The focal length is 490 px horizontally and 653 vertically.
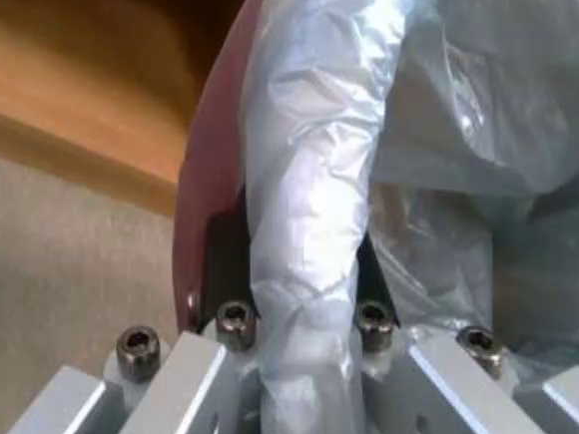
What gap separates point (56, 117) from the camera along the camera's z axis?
1.504 feet

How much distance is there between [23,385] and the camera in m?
0.409

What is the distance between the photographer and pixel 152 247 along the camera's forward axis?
21.54 inches

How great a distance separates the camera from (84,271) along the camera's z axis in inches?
18.95

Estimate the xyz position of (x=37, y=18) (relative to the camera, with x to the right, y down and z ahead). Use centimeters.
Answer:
(-27.0, -16.0, 48.7)

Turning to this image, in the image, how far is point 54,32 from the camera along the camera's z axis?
49.3 cm

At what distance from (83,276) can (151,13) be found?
0.272m

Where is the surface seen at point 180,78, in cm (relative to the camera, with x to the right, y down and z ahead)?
(-13.6, -12.9, 58.9)

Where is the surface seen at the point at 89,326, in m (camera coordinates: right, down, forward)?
(-0.199, 0.082, 0.466)

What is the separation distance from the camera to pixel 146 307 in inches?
20.29

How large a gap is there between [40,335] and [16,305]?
3.0 centimetres

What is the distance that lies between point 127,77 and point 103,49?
0.117 ft

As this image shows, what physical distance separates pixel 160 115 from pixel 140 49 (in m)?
0.073

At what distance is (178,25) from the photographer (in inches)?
24.56

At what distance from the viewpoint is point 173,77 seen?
584 millimetres

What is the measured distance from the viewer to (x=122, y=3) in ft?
1.886
